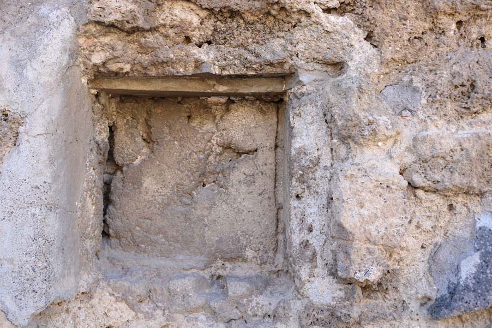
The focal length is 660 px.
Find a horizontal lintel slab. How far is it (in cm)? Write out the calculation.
Pixel: (194, 85)
Edges: (89, 85), (289, 85)
Size in the image = 289 - 89 = 200 px
True size ≈ 46.2 cm
Depth = focal length × true size / size in the image = 660 × 46.2 / 200 = 152.5 cm
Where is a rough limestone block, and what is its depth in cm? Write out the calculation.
Pixel: (195, 179)
Edges: (115, 153), (274, 204)
Size in the image = √((274 - 115)² + (204 - 153)²) = 167 px
True size ≈ 40.7 cm
Depth = focal length × true size / size in the image = 660 × 40.7 / 167 = 160.9 cm
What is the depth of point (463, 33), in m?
1.445
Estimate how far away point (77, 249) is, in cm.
152.5
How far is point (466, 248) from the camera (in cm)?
142.8
